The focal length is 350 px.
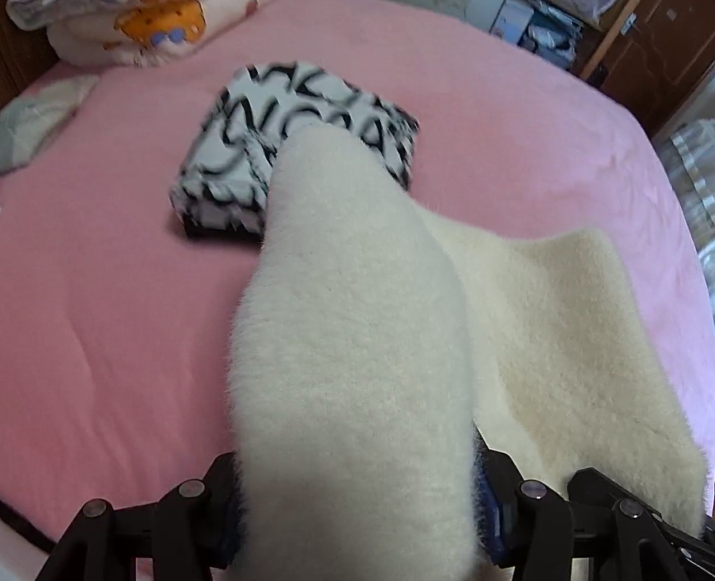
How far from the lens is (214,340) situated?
12.44 inches

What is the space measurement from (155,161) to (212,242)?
18.9 centimetres

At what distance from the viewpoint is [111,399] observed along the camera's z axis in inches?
10.44

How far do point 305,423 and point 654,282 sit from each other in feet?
2.312

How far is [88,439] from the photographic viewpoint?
0.790ft

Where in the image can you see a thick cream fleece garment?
[360,344]

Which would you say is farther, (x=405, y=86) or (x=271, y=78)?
(x=405, y=86)

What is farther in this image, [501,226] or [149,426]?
[501,226]

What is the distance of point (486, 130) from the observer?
57.8 centimetres

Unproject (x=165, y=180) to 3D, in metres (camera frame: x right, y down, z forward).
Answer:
(-0.248, -0.151, 0.397)

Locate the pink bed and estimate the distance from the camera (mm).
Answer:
(75,315), 294 mm

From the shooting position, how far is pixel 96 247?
0.334m

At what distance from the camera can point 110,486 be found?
227 millimetres

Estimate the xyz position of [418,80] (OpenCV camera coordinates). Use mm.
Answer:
(124, -441, 632)

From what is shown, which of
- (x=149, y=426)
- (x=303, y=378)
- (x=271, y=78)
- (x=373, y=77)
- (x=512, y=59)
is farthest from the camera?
(x=512, y=59)

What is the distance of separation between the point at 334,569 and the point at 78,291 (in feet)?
1.312

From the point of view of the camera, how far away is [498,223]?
452 millimetres

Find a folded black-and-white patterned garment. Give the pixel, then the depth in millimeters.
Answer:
(231, 155), 360 millimeters

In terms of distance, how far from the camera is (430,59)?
714 millimetres

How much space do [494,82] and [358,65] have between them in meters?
0.354
